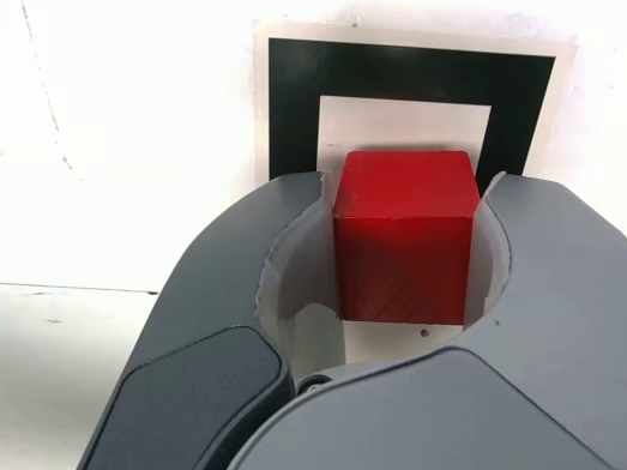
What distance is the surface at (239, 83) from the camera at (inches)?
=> 6.4 in.
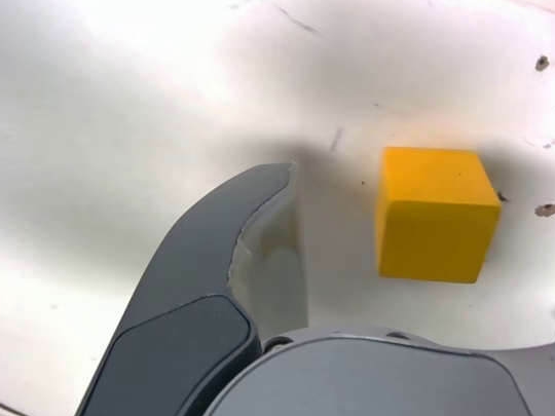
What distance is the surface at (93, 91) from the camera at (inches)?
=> 7.0 in.
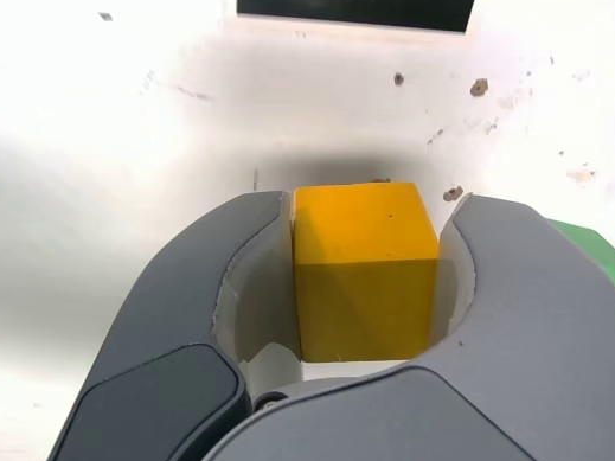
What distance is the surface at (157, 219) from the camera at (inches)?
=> 9.4 in.
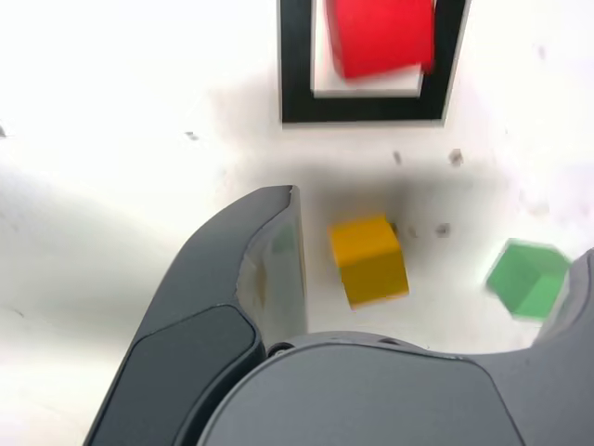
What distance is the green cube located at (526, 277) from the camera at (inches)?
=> 9.7 in.
